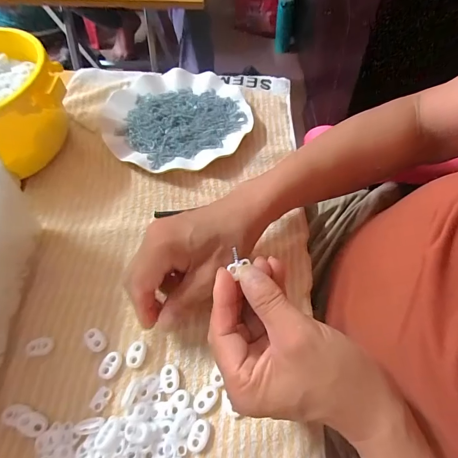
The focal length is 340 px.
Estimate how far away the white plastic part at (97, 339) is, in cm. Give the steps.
Edge pixels: (95, 328), (95, 352)
Actual span: about 2.2 cm
Span in pixels = 352 - 328 = 24 px
Depth = focal length * actual span / span in pixels = 340 * 2.2 / 24 = 31.2 cm
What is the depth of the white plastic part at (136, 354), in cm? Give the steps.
Edge pixels: (136, 340), (136, 368)
Actual span: about 2.5 cm
Span in pixels = 368 - 340 = 28 px
Depth = focal length * actual span / span in pixels = 340 * 2.5 / 28 = 30.4 cm
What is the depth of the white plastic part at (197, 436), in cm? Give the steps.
Edge pixels: (205, 419), (192, 453)
Actual span: about 2.8 cm
Span in pixels = sqrt((205 - 192)^2 + (453 - 419)^2) = 36 px
Depth = focal length * actual span / span in pixels = 340 * 2.8 / 36 = 26.4 cm
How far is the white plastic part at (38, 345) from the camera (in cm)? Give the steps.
Edge pixels: (25, 349), (54, 345)
Actual span: about 2.6 cm
Span in pixels = sqrt((54 - 25)^2 + (349 - 345)^2) = 29 px
Depth = focal length * actual span / span in pixels = 340 * 2.6 / 29 = 30.5 cm
